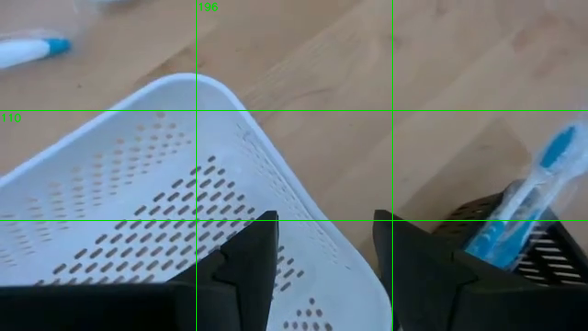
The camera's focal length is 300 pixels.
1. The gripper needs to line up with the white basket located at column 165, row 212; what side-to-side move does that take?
Left: 3.7 inches
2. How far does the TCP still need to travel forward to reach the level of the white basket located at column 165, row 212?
2.9 inches
